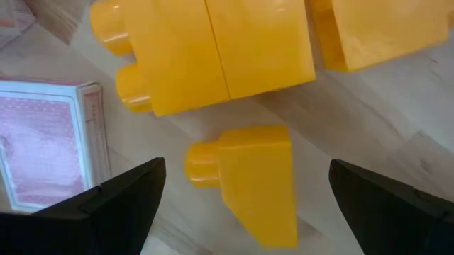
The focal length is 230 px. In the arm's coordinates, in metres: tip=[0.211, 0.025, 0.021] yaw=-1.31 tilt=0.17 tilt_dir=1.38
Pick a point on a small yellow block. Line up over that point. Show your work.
Small yellow block: pixel (247, 176)
Where the gripper would land: (250, 161)
Gap right in the picture ~ -0.001 m
Gap up in the picture ~ -0.008 m
Picture right, in the arm's axes = (cos(yaw), sin(yaw)) = (cos(-1.31), sin(-1.31)) = (0.258, -0.966)
Picture up, in the arm's axes = (-sin(yaw), cos(yaw)) = (0.966, 0.258)
Move = gap right * picture right + gap up * picture up = -0.001 * (0.258, -0.966) + (-0.008) * (0.966, 0.258) = (-0.008, -0.001) m
New position = tip + move = (0.211, 0.025) + (-0.008, -0.001) = (0.203, 0.024) m
Distance to move = sqrt((-0.008)**2 + (-0.001)**2) = 0.008 m
Lined up before moving (within 0.02 m)? 0.008 < 0.02, so yes
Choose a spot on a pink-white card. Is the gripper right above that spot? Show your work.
Pink-white card: pixel (42, 153)
Where the gripper would land: (250, 161)
Gap right in the picture ~ -0.130 m
Gap up in the picture ~ -0.007 m, ignoring height (the point only appears above the landing spot because of the viewpoint)
Picture right, in the arm's axes = (cos(yaw), sin(yaw)) = (cos(-1.31), sin(-1.31)) = (0.258, -0.966)
Picture up, in the arm's axes = (-sin(yaw), cos(yaw)) = (0.966, 0.258)
Move = gap right * picture right + gap up * picture up = -0.130 * (0.258, -0.966) + (-0.007) * (0.966, 0.258) = (-0.040, 0.124) m
New position = tip + move = (0.211, 0.025) + (-0.040, 0.124) = (0.171, 0.149) m
Distance to move = sqrt((-0.040)**2 + 0.124**2) = 0.130 m
Lined up (within 0.02 m)? 0.130 >= 0.02, so no
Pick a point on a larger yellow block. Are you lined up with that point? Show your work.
Larger yellow block: pixel (206, 52)
Where the gripper would land: (250, 161)
Gap right in the picture ~ -0.021 m
Gap up in the picture ~ 0.052 m
Picture right, in the arm's axes = (cos(yaw), sin(yaw)) = (cos(-1.31), sin(-1.31)) = (0.258, -0.966)
Picture up, in the arm's axes = (-sin(yaw), cos(yaw)) = (0.966, 0.258)
Move = gap right * picture right + gap up * picture up = -0.021 * (0.258, -0.966) + 0.052 * (0.966, 0.258) = (0.045, 0.034) m
New position = tip + move = (0.211, 0.025) + (0.045, 0.034) = (0.256, 0.059) m
Distance to move = sqrt(0.045**2 + 0.034**2) = 0.056 m
Lined up (within 0.02 m)? 0.056 >= 0.02, so no
